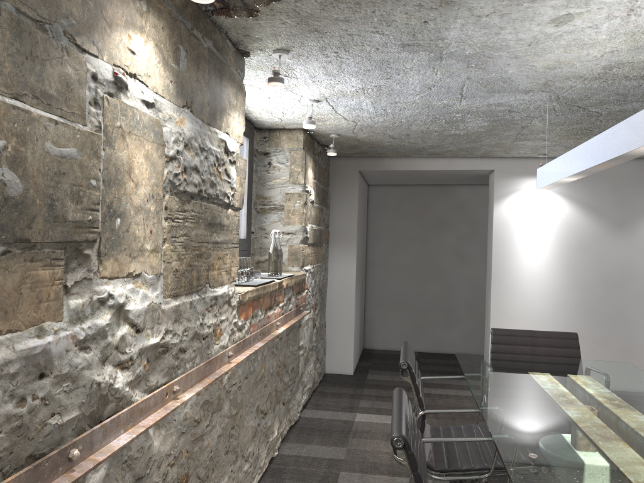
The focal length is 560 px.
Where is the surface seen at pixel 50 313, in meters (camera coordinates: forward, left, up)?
(1.20, 0.59, -0.16)

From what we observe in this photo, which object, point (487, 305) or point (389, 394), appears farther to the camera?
point (487, 305)

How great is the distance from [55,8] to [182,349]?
114 centimetres

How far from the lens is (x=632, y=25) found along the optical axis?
2080 millimetres

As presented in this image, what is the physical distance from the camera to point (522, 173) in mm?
5257

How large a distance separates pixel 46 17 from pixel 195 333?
118cm

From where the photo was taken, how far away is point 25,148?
1098 mm

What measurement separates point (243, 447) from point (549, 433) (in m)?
1.47

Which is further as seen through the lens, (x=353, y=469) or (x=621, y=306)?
(x=621, y=306)

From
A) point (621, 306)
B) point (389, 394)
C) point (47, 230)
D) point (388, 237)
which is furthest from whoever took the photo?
point (388, 237)

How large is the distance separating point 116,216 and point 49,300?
33 centimetres

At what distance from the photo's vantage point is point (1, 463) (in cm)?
106

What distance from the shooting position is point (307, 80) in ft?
9.60

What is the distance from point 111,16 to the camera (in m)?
1.41

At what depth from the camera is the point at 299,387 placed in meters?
4.11

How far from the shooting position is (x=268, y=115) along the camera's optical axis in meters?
3.77

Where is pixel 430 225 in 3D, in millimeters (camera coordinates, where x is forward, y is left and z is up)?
(6723, -1308, 193)

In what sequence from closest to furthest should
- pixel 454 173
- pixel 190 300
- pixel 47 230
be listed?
1. pixel 47 230
2. pixel 190 300
3. pixel 454 173

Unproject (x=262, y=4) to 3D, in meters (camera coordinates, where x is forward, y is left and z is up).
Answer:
(2.00, 0.21, 0.85)

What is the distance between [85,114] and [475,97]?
7.88 ft

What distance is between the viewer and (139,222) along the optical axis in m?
1.59

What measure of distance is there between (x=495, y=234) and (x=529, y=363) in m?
2.58
